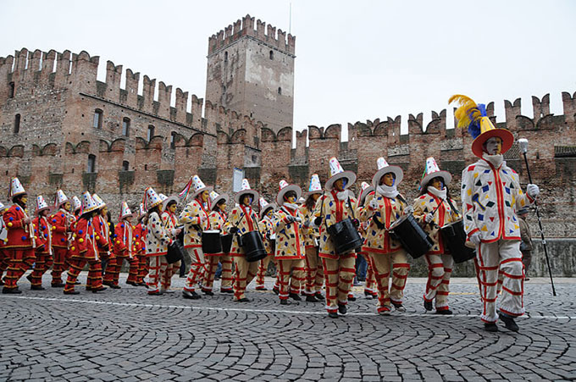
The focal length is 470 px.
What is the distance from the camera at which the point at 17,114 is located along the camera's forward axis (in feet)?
128

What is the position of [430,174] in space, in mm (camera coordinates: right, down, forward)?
(1966, -222, 6480)

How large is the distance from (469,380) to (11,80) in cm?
4478

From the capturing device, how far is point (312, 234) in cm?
840

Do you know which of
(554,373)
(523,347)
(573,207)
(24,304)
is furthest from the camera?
(573,207)

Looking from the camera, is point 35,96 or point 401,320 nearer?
point 401,320

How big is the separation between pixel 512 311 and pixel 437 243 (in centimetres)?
169

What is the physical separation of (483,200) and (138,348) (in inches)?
147

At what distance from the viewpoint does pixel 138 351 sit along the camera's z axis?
13.6 ft

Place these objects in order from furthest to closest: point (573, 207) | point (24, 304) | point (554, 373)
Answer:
point (573, 207), point (24, 304), point (554, 373)

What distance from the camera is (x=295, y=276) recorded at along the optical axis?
7707 mm

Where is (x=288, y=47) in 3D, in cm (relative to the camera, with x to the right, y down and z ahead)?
(5, -1814, 5959)

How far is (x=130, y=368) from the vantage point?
363 cm

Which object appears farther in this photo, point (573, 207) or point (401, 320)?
point (573, 207)

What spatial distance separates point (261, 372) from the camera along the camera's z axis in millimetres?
3520

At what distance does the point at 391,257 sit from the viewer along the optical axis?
20.3 ft

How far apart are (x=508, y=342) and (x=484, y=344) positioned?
0.24 meters

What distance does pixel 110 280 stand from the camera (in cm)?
1012

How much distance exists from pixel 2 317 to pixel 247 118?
36840mm

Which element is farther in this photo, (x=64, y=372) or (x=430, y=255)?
(x=430, y=255)

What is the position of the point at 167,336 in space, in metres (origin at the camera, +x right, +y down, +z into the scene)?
(-1.22, 1.47, 4.75)

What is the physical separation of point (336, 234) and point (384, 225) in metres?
0.64

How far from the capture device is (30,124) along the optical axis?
38281mm
